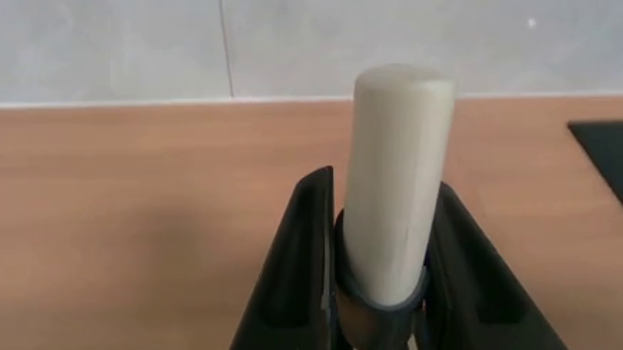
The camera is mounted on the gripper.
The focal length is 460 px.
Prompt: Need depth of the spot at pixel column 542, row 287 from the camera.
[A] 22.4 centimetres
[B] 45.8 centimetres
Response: [B] 45.8 centimetres

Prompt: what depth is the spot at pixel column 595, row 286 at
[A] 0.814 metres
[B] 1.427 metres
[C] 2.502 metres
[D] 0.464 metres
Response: [D] 0.464 metres

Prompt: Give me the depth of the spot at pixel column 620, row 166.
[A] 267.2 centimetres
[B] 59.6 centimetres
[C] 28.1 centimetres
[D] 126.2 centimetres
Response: [B] 59.6 centimetres

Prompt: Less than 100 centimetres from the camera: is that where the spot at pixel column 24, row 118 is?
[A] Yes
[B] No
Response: [A] Yes

